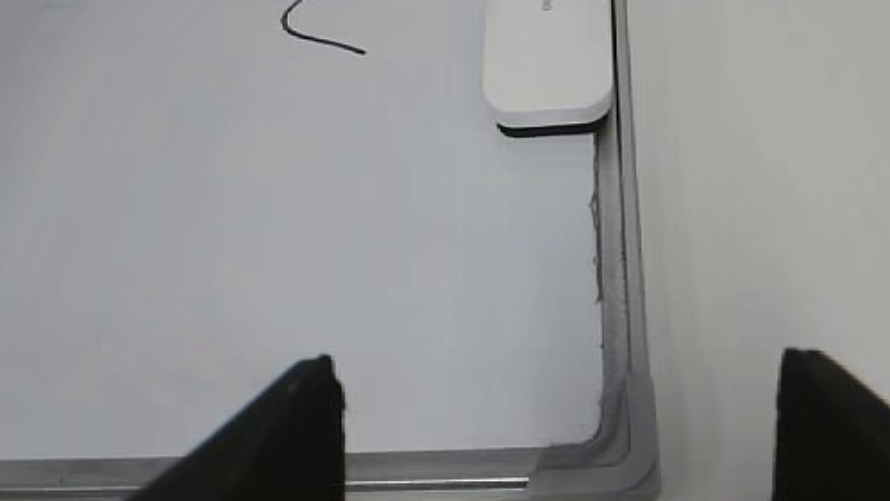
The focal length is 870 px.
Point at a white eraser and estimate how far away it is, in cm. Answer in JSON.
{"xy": [549, 47], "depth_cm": 43.5}
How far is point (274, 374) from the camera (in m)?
0.359
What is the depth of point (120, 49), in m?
0.482
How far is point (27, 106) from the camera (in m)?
0.461
